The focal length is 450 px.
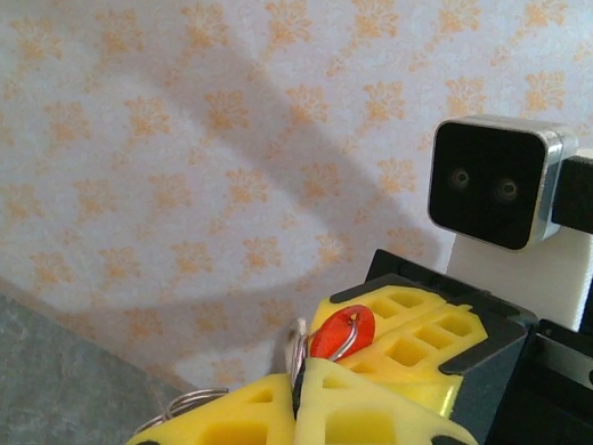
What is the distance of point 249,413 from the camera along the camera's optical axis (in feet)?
0.237

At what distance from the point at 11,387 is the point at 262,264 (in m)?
0.311

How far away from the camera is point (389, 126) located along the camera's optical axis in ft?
1.774

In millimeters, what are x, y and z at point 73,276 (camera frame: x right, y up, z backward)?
(-300, -73, -596)

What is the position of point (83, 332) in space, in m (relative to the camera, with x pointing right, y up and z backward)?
(-0.295, -0.153, -0.615)

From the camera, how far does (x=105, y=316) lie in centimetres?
61.9

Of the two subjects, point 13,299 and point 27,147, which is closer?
point 27,147

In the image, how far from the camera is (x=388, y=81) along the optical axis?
0.521m

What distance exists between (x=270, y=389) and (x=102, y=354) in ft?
1.874

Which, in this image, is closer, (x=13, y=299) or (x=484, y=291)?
(x=484, y=291)

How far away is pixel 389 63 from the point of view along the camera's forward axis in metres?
0.514

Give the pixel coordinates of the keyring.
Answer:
(299, 347)

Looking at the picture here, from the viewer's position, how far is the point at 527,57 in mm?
515

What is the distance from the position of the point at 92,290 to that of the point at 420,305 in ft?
1.837

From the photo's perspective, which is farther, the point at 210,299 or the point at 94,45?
the point at 210,299

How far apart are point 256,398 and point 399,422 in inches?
0.97

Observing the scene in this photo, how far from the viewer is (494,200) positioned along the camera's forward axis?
157 millimetres

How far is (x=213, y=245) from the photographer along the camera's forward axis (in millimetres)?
589
